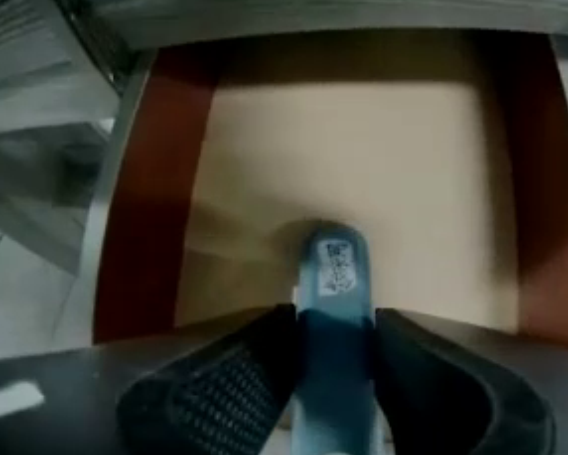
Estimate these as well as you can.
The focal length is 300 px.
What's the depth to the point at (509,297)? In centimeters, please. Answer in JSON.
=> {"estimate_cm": 11.9}
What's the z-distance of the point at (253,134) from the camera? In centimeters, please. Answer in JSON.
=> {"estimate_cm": 16.3}
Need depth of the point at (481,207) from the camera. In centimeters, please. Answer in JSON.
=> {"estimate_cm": 12.6}
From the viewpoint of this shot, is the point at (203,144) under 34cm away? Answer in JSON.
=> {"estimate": true}
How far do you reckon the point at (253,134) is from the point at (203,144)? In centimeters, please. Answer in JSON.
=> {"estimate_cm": 3.1}
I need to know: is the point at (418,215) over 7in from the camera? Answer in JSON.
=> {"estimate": false}
